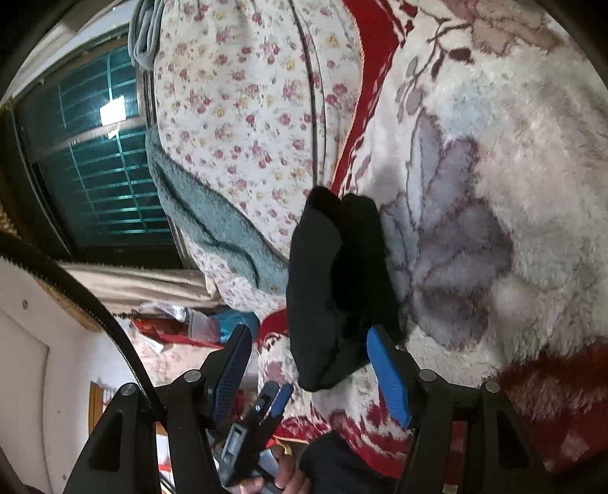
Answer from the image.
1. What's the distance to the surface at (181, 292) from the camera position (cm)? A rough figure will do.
approx. 122 centimeters
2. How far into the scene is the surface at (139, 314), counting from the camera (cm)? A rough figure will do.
approx. 137 centimeters
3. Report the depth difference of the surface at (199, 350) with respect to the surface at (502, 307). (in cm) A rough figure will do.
approx. 153 centimeters
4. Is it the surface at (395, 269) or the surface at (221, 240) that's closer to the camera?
the surface at (395, 269)
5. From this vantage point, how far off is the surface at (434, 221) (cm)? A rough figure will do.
approx. 13 centimeters
